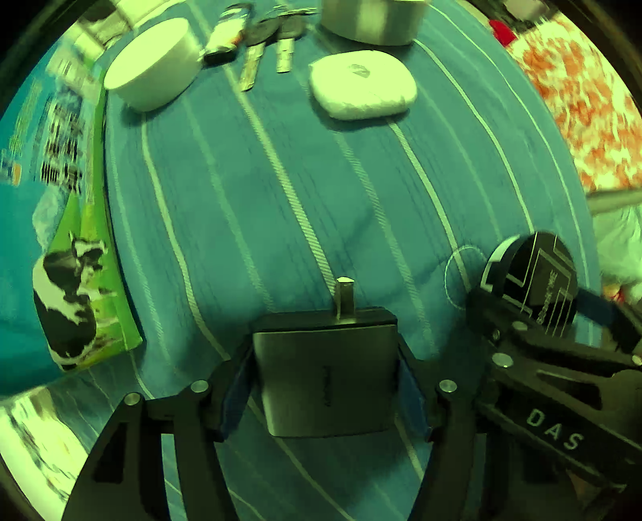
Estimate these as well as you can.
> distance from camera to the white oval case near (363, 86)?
96 mm
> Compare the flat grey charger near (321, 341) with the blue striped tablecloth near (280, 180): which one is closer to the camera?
the flat grey charger
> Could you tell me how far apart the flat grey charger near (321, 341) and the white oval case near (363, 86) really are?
121 mm
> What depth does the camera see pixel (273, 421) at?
89 mm
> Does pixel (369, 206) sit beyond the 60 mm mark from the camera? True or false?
true
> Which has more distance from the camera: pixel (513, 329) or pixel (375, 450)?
pixel (375, 450)
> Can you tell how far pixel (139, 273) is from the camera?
117 mm
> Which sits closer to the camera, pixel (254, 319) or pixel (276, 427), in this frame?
pixel (276, 427)
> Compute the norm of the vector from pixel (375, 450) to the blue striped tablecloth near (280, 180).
167 mm
